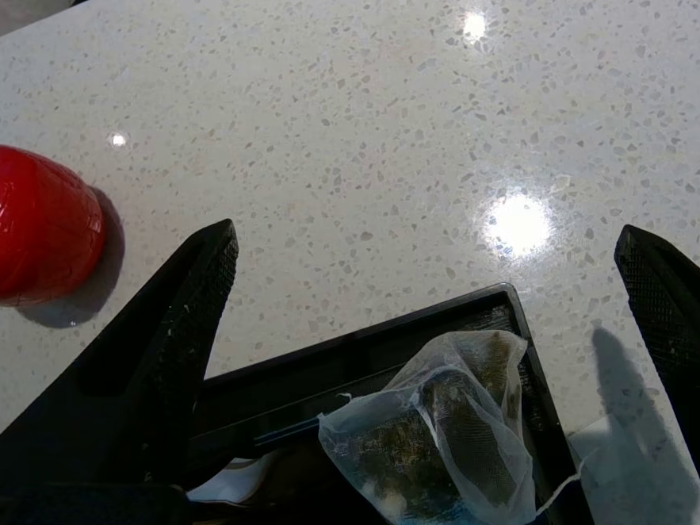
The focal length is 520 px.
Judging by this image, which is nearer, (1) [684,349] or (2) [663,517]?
(1) [684,349]

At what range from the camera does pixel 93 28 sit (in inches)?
11.70

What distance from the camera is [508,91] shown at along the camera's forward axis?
0.216 meters

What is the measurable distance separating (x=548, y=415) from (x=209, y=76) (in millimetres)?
226

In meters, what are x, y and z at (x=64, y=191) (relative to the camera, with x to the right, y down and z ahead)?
(-0.130, -0.032, 0.242)

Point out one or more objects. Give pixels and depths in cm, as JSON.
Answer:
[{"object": "tea bag", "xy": [444, 438], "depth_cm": 10.4}]

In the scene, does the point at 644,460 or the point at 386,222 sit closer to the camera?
the point at 644,460

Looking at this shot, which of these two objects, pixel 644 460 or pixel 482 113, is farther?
pixel 482 113

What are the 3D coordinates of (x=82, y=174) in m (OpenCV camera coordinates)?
(-0.145, -0.048, 0.289)

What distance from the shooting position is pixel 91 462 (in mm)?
64

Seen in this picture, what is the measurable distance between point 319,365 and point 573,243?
11.6 centimetres

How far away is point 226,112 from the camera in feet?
0.862

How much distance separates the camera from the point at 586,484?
0.615 feet

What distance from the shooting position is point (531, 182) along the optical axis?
210 millimetres

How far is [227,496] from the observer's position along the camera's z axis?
0.471ft

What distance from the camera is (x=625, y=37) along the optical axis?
20.1 cm

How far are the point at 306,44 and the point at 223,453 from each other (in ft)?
0.636

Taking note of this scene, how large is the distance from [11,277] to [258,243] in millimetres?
104
